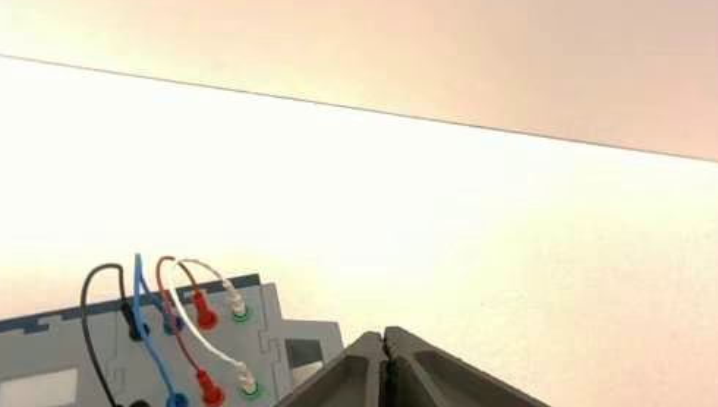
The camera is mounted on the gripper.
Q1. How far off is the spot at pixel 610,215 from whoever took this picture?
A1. Depth: 60.5 cm.

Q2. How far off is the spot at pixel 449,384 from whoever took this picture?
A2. Depth: 10.5 cm.

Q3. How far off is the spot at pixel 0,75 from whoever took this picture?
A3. Depth: 76.2 cm.

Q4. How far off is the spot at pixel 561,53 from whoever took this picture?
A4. Depth: 61.6 cm.

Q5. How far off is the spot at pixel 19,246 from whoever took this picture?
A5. Depth: 57.8 cm.

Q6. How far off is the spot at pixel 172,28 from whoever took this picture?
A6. Depth: 70.4 cm.

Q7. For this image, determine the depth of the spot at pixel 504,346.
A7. That's 50.8 cm.

